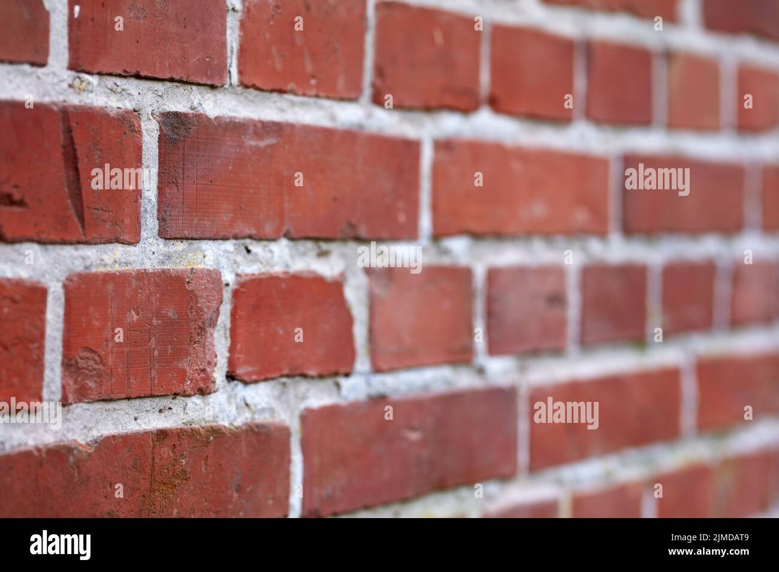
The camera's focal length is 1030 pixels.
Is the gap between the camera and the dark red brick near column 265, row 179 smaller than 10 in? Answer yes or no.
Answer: No
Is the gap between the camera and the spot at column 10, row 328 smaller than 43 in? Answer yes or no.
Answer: Yes
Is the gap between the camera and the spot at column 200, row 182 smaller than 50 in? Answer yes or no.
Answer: Yes
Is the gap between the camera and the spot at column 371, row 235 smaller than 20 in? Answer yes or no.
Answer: No
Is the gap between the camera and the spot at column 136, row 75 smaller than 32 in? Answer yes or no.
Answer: Yes
